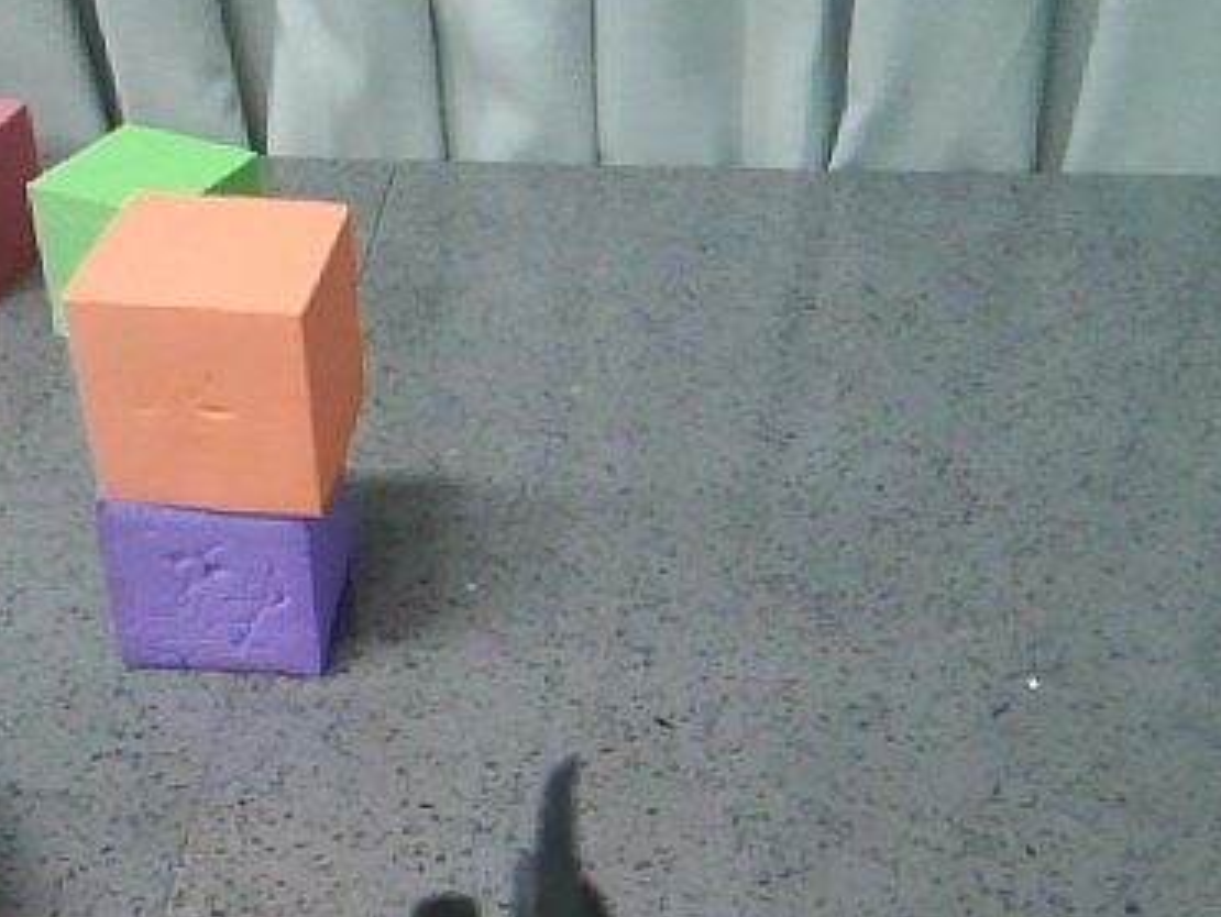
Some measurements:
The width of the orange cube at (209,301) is 3.1in.
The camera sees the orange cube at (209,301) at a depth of 15.6in.
